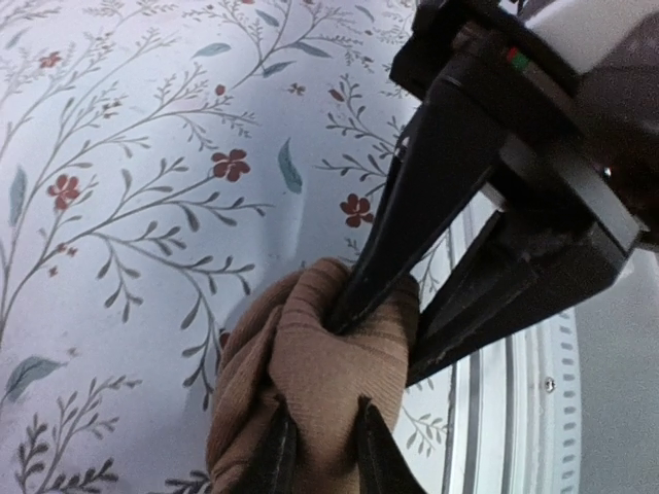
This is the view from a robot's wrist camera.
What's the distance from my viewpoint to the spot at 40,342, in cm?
8.9 cm
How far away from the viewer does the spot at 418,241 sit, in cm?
8.5 cm
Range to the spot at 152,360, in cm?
10.5 cm
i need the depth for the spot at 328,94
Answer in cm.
19.5 cm
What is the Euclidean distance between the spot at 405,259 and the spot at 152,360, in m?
0.089 m
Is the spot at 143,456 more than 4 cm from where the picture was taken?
Yep
